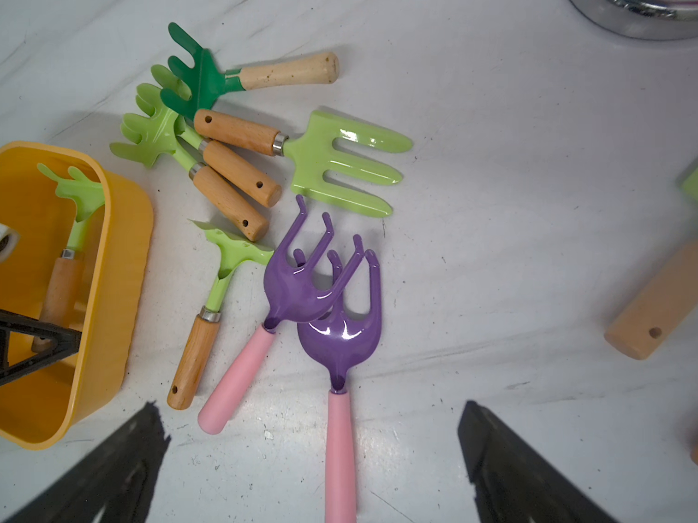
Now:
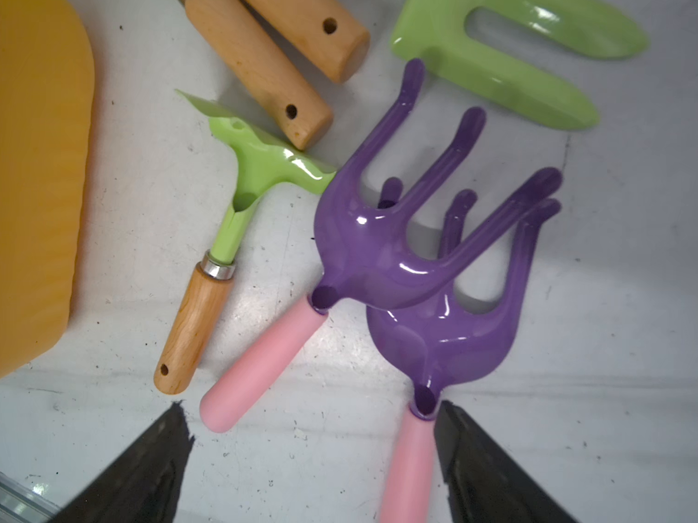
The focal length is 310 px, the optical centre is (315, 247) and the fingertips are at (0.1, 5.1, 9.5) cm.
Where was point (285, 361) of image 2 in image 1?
[253, 372]
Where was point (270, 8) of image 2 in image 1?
[232, 179]
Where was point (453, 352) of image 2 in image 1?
[350, 346]
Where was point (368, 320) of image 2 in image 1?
[299, 335]
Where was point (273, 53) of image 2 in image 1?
[236, 197]
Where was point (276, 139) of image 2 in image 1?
[239, 237]
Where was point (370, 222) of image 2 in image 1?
[292, 275]
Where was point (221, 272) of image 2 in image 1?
[212, 317]
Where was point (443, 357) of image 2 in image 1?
[345, 351]
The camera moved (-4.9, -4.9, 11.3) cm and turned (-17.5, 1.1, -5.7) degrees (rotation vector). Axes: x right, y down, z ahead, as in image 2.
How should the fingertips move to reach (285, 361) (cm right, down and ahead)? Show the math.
Same point in image 1: (253, 372)
Lens distortion: small
With the camera's turn undone = (253, 372) rotated by (17.5, -1.1, 5.7) degrees = (244, 265)
Disparity in y = 265 - 361 = -96 px
Pixels from centre = 265 - 247 = 18 px
Depth = (focal length · move down - pixels from centre · move ahead) / disparity = (310 · (-4.9) - 18 · 11.3) / (-96) = (-1519 - 203.4) / (-96) = -1722.4 / (-96) = 17.9 cm
Right of the camera ≈ -1.7 cm
Down from the camera ≈ 6.2 cm
Offset = (right, down, depth) - fingertips = (-1.7, 6.2, 17.9) - (0.1, 5.1, 9.5) = (-1.8, 1.1, 8.4) cm
Between the fingers? no
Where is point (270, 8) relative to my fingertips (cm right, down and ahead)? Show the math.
Same point in image 1: (232, 179)
Lens distortion: small
With the camera's turn undone = (232, 179) rotated by (17.5, -1.1, 5.7) degrees = (227, 58)
Disparity in y = 58 - 8 = 50 px
Pixels from centre = 58 - 247 = -189 px
Depth = (focal length · move down - pixels from centre · move ahead) / disparity = (310 · (-4.9) - (-189) · 11.3) / 50 = (-1519 - (-2135.7)) / 50 = 616.7 / 50 = 12.3 cm
Right of the camera ≈ -1.8 cm
Down from the camera ≈ -8.8 cm
Offset = (right, down, depth) - fingertips = (-1.8, -8.8, 12.3) - (0.1, 5.1, 9.5) = (-1.9, -13.9, 2.8) cm
Between the fingers? no
